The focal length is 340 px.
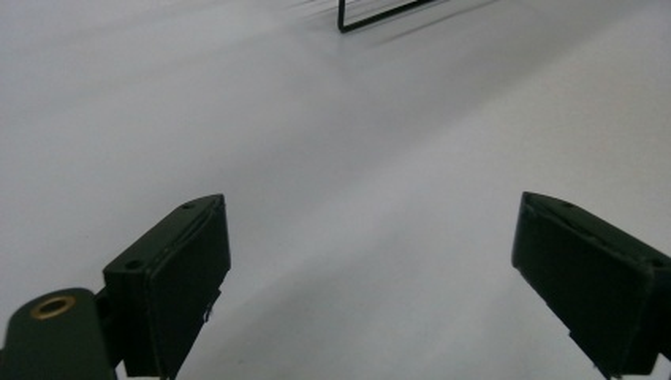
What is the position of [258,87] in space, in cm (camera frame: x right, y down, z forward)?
(-4.7, -6.2, 20.8)

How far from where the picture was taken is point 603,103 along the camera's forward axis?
0.221 metres

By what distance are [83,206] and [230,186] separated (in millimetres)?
65

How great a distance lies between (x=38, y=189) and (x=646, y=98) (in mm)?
356

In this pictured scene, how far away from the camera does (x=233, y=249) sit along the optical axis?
0.476ft

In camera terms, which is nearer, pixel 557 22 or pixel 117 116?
pixel 117 116

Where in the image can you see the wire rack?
(380, 16)

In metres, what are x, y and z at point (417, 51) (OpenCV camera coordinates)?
(0.058, -0.099, 0.243)

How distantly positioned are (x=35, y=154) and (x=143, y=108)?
54 mm

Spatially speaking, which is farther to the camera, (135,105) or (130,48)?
(130,48)

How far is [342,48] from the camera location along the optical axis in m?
0.240

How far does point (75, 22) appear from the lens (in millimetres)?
237

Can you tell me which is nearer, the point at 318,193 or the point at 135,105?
the point at 318,193

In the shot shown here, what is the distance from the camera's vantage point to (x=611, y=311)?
66 mm

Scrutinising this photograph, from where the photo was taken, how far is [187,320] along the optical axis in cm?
7.1

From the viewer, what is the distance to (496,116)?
8.15 inches

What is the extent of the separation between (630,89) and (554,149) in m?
0.099

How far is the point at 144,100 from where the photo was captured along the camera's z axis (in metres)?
0.195
